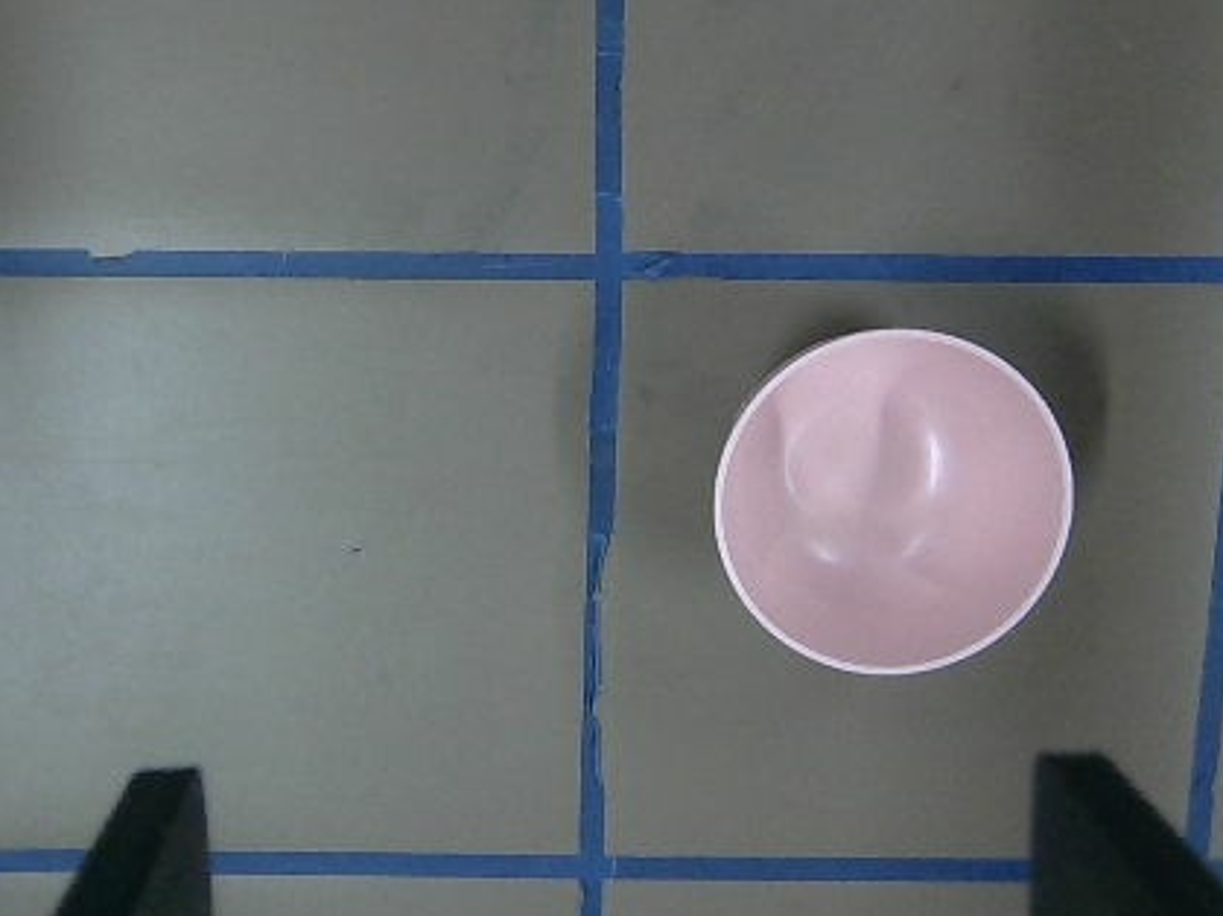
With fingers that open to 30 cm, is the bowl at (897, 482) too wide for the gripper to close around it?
No.
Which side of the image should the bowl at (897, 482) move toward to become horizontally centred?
Left.
